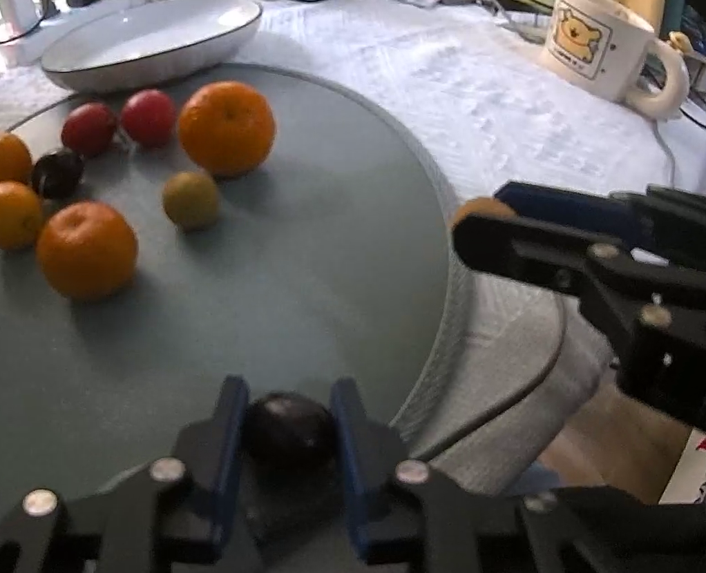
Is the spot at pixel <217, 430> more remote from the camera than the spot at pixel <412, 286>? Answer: no
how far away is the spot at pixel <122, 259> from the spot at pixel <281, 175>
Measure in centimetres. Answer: The spot at pixel <281, 175> and the spot at pixel <122, 259> sit about 8.8 centimeters from each other.
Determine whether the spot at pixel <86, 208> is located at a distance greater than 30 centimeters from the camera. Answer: no
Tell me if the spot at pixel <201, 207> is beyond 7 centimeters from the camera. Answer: yes
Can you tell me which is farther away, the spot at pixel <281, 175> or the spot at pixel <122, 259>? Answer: Of the pair the spot at pixel <281, 175> and the spot at pixel <122, 259>, the one farther out is the spot at pixel <281, 175>.
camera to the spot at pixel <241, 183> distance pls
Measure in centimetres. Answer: The camera is separated from the spot at pixel <241, 183> by 18.7 centimeters.
